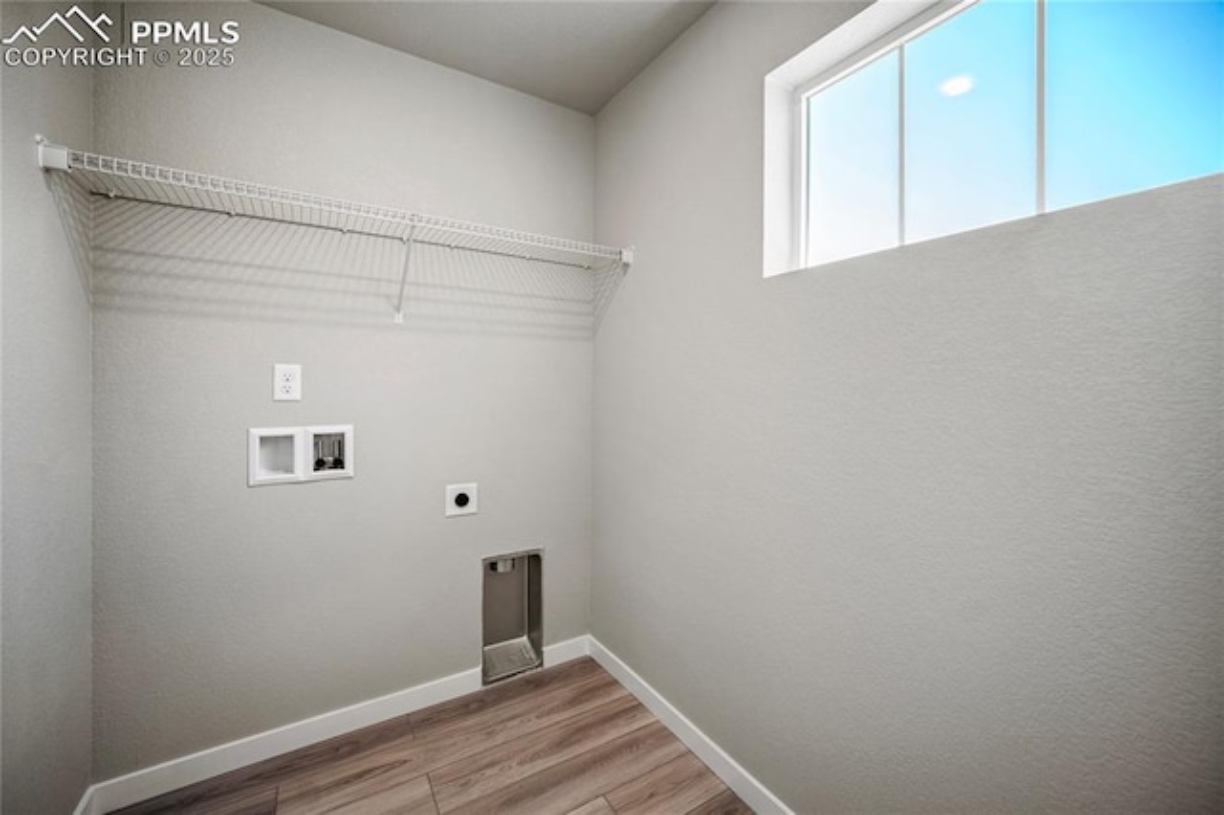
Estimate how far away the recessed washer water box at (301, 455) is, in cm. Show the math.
Edges: (247, 457), (353, 453)
Actual size ≈ 38.9 cm
Size in pixels = √((353 − 247)² + (457 − 453)²) = 106 px
Focal length ≈ 460 px
Depth = focal length × actual size / size in pixels = 460 × 38.9 / 106 = 168.8 cm
